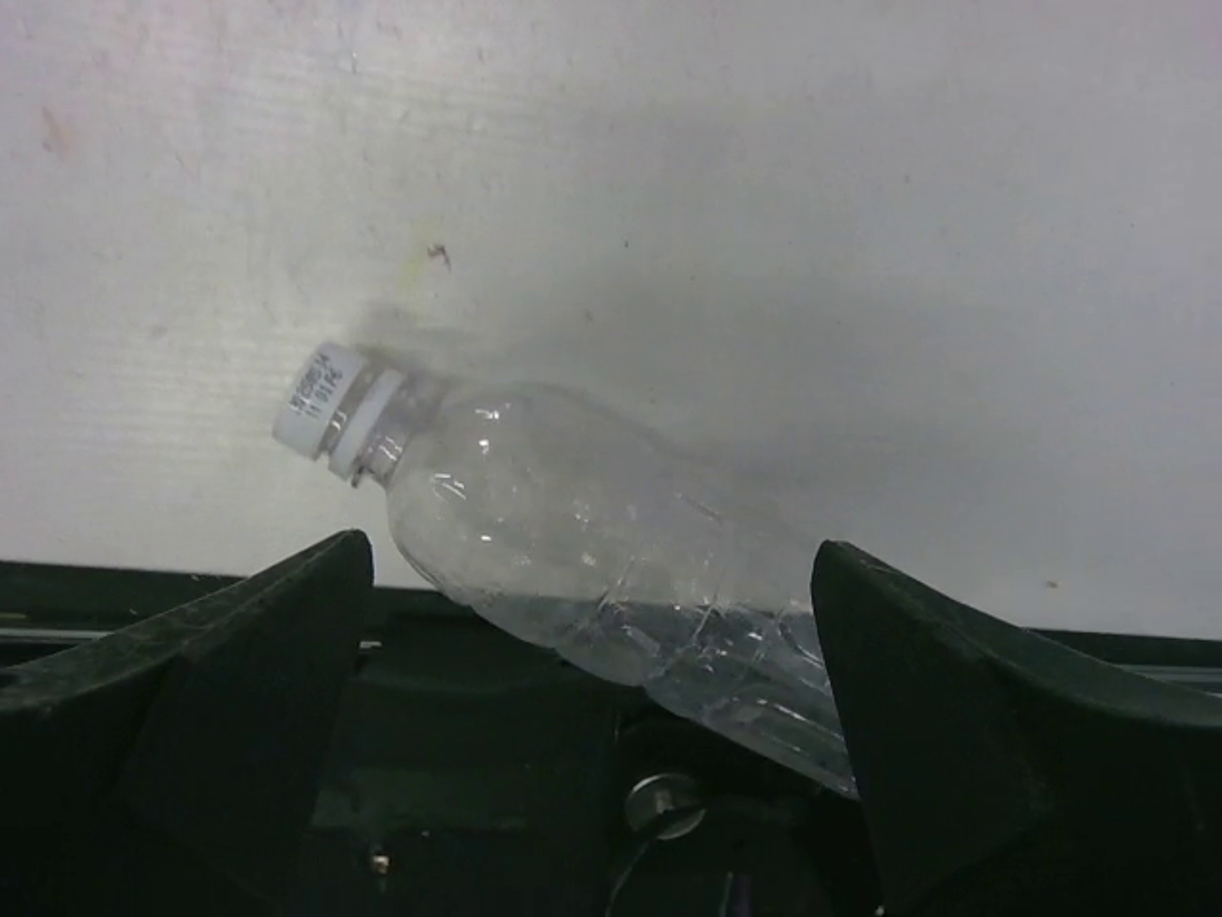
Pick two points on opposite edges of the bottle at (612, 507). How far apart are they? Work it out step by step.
True size: about 7.6 cm
Opposite edges: (545, 646), (649, 433)
Apparent size = sqrt((649 - 545)^2 + (646 - 433)^2) = 237 px
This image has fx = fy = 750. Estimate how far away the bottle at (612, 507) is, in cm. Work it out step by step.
Distance = focal length * true size / apparent size = 750 * 7.6 / 237 = 24.1 cm
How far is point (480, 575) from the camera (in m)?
0.241
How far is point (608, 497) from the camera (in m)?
0.237
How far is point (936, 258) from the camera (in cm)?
22.5
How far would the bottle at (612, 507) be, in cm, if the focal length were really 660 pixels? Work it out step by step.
Distance = focal length * true size / apparent size = 660 * 7.6 / 237 = 21.2 cm
